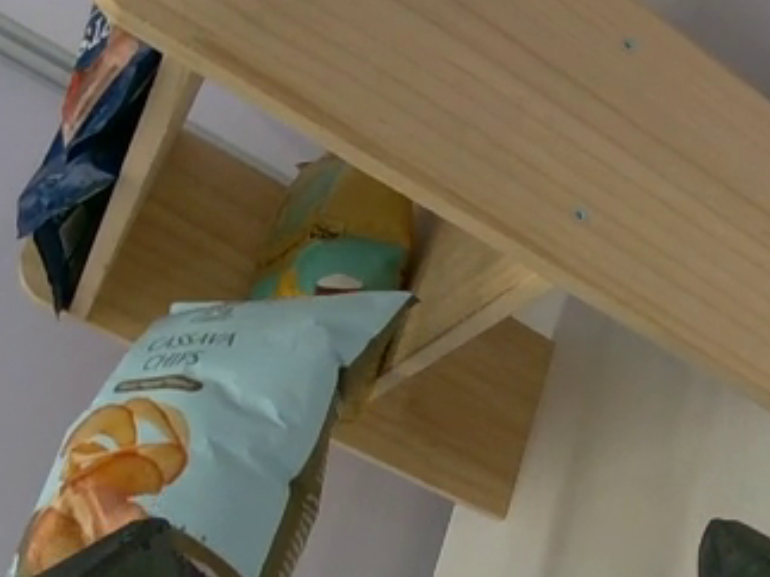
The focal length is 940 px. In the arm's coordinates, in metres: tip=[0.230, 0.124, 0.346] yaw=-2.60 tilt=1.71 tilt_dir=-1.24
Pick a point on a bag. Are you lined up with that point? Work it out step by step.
Bag: at (196, 461)
Spot straight below the gripper: right of the image
Offset right in the image ≈ -0.201 m
Offset up in the image ≈ 0.236 m
Image right, in the arm's axes = (cos(yaw), sin(yaw)) = (cos(-2.60), sin(-2.60)) = (-0.857, -0.516)
Image up, in the arm's axes = (-sin(yaw), cos(yaw)) = (0.516, -0.857)
Move = offset right * image right + offset up * image up = -0.201 * (-0.857, -0.516) + 0.236 * (0.516, -0.857) = (0.294, -0.099) m
Target = tip + move = (0.230, 0.124) + (0.294, -0.099) = (0.524, 0.025) m
Length of the move = sqrt(0.294^2 + (-0.099)^2) = 0.310 m
Lined up (within 0.02 m)? 0.310 >= 0.02, so no
